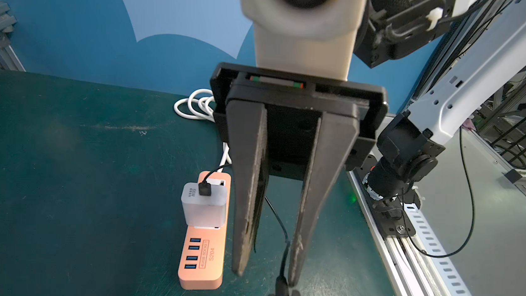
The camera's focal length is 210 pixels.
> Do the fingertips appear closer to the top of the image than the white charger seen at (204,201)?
No
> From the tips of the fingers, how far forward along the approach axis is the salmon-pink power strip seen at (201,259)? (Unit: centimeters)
Roughly 11.8 cm
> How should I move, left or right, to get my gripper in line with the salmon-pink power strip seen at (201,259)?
Left
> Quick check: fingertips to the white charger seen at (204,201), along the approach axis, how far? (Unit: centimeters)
Roughly 14.3 cm
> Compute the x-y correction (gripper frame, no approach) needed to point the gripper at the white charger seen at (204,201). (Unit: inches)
Left: 3.6 in, down: 1.9 in
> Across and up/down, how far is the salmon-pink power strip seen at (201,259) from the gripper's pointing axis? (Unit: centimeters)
Left: 9.6 cm, down: 10.7 cm
